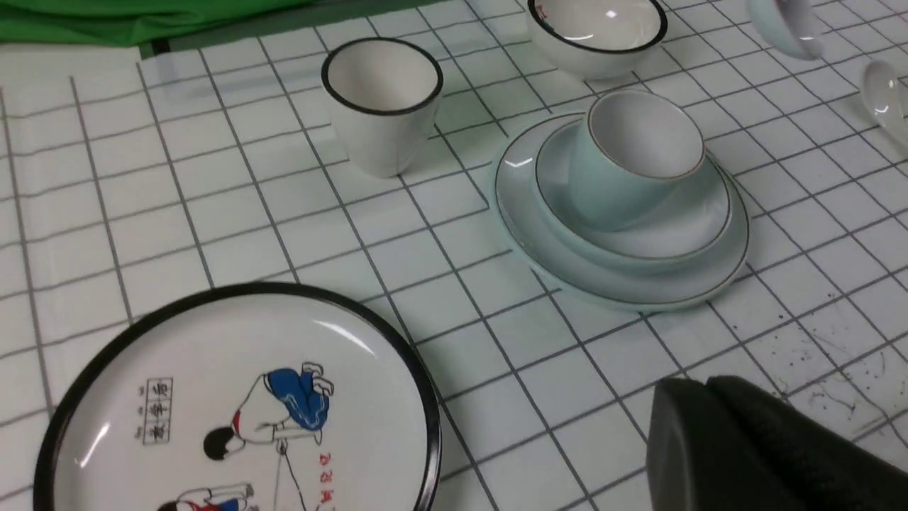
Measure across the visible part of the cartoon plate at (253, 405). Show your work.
Real size ~ 18.3 cm
Opposite edges: (64, 397), (435, 397)
Apparent size = 435 - 64 = 371 px
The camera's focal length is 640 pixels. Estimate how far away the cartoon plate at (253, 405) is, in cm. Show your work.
Distance from the camera = focal length * real size / apparent size = 640 * 18.3 / 371 = 31.6 cm
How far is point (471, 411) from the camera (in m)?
0.358
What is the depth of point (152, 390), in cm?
33.8
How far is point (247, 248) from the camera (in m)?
0.407
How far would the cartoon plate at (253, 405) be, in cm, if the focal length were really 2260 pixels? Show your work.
Distance from the camera = focal length * real size / apparent size = 2260 * 18.3 / 371 = 111.5 cm
